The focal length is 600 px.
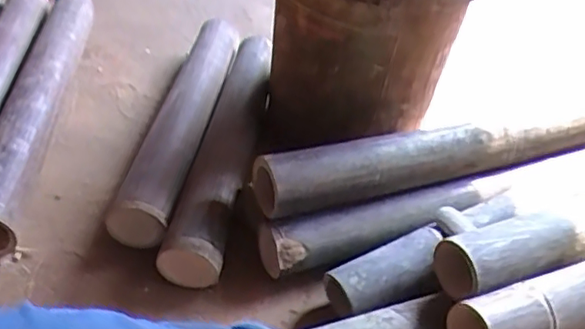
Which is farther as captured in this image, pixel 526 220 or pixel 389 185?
pixel 389 185

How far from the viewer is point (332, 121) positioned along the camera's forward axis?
92.2 centimetres

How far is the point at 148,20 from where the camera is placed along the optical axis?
44.81 inches

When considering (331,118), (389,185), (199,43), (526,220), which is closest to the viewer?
(526,220)

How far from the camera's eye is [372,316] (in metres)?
0.648

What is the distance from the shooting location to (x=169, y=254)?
69.5cm

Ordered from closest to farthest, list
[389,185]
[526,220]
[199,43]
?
[526,220]
[389,185]
[199,43]

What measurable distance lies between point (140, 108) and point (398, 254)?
488 mm

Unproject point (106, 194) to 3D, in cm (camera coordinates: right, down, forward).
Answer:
(-25.0, 4.1, 81.0)

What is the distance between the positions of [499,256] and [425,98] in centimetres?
27.7

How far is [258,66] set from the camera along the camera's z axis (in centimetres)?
99.1

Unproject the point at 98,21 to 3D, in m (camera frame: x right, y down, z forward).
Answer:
(-0.359, -0.266, 1.116)

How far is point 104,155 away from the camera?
0.879 meters

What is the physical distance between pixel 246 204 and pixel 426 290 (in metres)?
0.257

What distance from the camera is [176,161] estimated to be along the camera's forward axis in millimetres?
812

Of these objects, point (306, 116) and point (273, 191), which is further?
point (306, 116)

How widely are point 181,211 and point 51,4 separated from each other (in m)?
0.553

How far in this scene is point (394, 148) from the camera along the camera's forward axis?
2.489ft

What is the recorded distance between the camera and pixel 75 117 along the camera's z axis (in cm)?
93.6

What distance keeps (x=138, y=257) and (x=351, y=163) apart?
289 millimetres

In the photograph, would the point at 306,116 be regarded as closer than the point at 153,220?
No

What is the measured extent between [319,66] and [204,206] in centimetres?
26.1

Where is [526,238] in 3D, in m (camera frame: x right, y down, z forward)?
(0.257, 0.082, 0.663)
